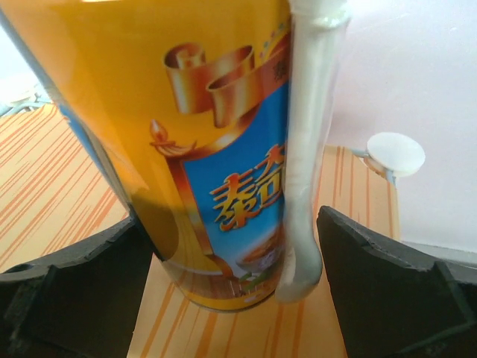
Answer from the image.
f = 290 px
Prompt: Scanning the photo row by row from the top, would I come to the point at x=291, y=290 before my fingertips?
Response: No.

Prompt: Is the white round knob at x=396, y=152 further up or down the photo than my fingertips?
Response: In the photo, the white round knob at x=396, y=152 appears further up.

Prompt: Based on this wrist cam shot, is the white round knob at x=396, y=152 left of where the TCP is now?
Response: No

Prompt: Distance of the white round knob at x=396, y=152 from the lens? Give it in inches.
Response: Estimated at 7in.

